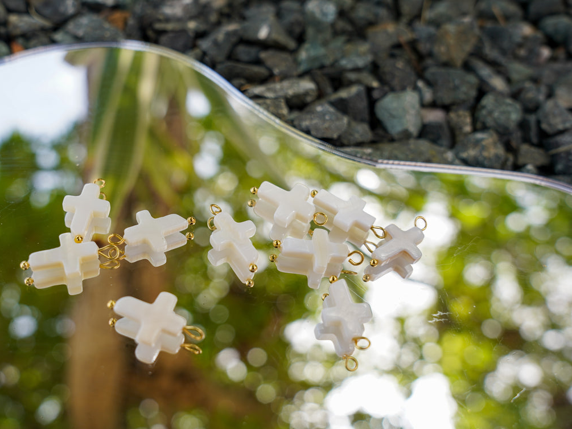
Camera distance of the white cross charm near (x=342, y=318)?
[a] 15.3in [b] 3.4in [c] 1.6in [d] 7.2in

d

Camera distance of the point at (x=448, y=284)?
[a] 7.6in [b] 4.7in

a

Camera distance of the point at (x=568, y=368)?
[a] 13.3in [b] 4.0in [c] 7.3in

c

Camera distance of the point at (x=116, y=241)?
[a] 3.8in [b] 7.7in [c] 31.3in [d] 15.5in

b

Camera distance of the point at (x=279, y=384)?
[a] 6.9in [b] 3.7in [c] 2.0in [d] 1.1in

a

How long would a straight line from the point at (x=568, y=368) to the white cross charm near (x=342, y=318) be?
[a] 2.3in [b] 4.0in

a

